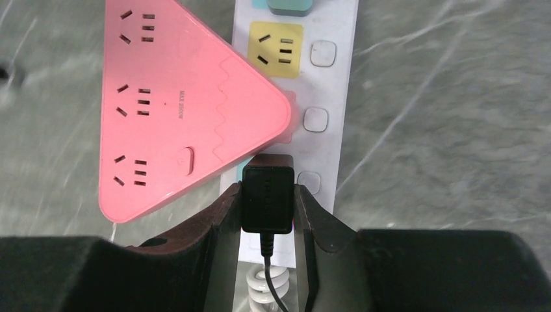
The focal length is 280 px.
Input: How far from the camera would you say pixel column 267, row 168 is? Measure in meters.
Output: 0.137 meters
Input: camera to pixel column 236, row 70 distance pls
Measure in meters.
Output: 0.152 meters
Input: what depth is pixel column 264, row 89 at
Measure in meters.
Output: 0.150 meters
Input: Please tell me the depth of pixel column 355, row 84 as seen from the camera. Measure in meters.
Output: 0.209 meters
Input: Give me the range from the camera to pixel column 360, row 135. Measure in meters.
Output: 0.212 meters
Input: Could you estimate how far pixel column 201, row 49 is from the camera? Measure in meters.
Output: 0.154 meters
